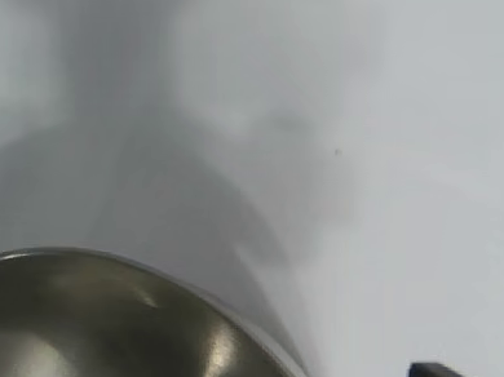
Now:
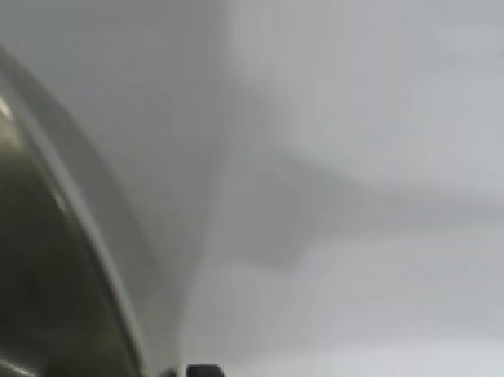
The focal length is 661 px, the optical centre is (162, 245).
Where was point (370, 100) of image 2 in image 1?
[271, 292]
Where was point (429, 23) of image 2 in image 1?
[291, 251]
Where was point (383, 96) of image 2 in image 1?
[277, 290]
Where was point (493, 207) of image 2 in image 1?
[345, 339]
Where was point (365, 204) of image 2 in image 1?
[282, 348]
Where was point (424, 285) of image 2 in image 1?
out of view
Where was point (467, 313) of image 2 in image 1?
out of view
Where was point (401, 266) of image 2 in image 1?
out of view
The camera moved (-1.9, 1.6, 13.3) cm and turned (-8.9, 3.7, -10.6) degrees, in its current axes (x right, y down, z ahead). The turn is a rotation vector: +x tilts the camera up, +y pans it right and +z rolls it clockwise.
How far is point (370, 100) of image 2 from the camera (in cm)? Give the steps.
In image 1: (271, 292)
Lens distortion: small
With the camera's turn undone = (271, 292) rotated by (8.9, -3.7, 10.6) degrees = (227, 205)
Disparity in x = 227 - 370 = -143 px
Pixels from centre = 227 - 162 = 65 px
Depth = (focal length · move right - pixels from centre · move ahead) / disparity = (661 · (-1.9) - 65 · 13.3) / (-143) = (-1255.9 - 864.5) / (-143) = -2120.4 / (-143) = 14.8 cm
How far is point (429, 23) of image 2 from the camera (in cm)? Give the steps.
In image 1: (291, 251)
Lens distortion: small
With the camera's turn undone = (291, 251) rotated by (8.9, -3.7, 10.6) degrees = (254, 168)
Disparity in x = 254 - 429 = -175 px
Pixels from centre = 254 - 162 = 92 px
Depth = (focal length · move right - pixels from centre · move ahead) / disparity = (661 · (-1.9) - 92 · 13.3) / (-175) = (-1255.9 - 1223.6) / (-175) = -2479.5 / (-175) = 14.2 cm
